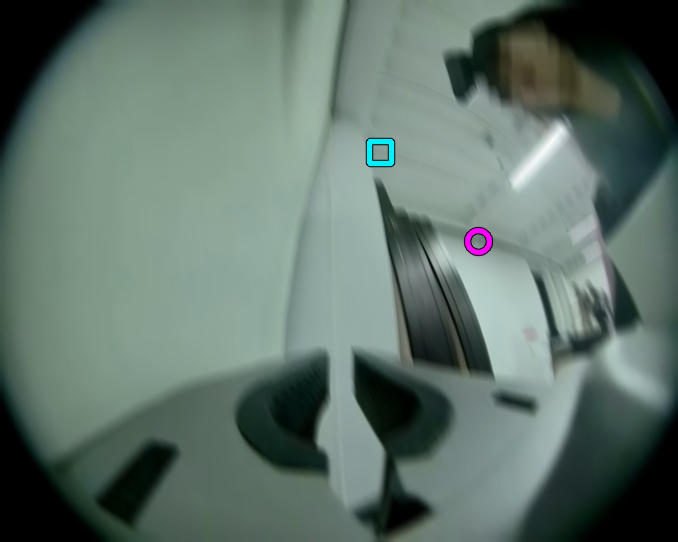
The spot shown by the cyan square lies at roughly 1.4 m from the camera.
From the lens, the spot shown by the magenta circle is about 2.3 m away.
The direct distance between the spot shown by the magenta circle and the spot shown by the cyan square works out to 2.3 m.
